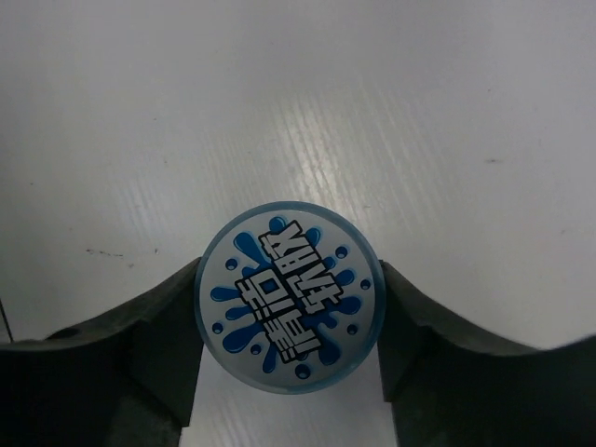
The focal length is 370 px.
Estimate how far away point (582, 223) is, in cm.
18.6
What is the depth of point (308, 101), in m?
0.193
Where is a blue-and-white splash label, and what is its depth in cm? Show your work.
Pixel: (291, 297)
Edge pixels: (290, 202), (290, 392)
Span in the image = 392 - 202 = 190 px
Physical span: about 6.2 cm
Depth = focal length * physical span / span in the image = 370 * 6.2 / 190 = 12.1 cm
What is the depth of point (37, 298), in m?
0.192
